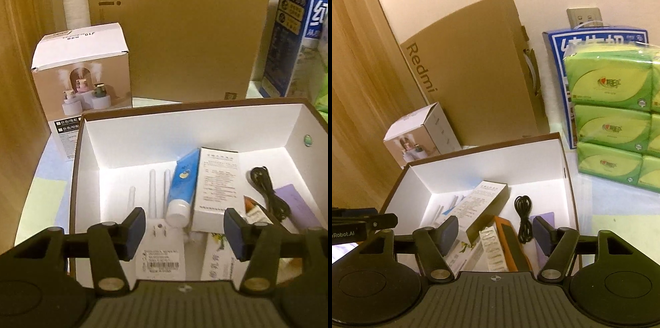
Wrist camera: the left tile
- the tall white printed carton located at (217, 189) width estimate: 5.9 cm.
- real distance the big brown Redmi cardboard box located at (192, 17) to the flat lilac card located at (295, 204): 34.4 cm.
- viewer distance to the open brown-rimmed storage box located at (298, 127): 39.1 cm.
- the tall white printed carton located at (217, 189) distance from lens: 30.0 cm.
